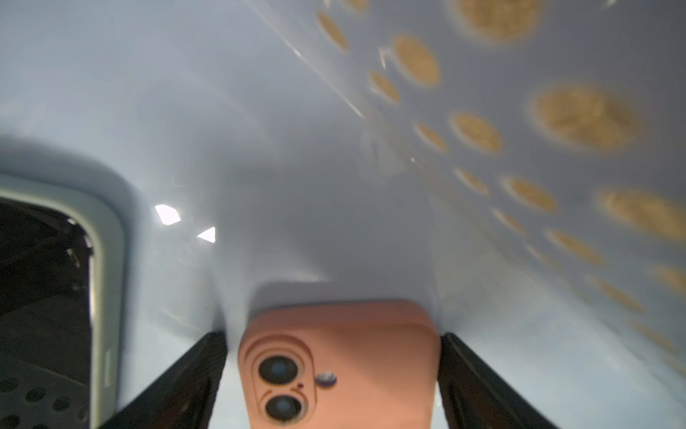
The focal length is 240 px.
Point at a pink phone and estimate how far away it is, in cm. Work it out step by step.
Pixel: (339, 365)
Edge pixels: (239, 365), (438, 365)
Size in the image = 438 - 239 = 199 px
Physical size ≈ 7.0 cm
Depth = focal length · physical size / size in the image = 240 · 7.0 / 199 = 8.4 cm
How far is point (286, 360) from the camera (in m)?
0.08
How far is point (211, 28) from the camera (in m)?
0.06
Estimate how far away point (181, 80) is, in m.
0.07
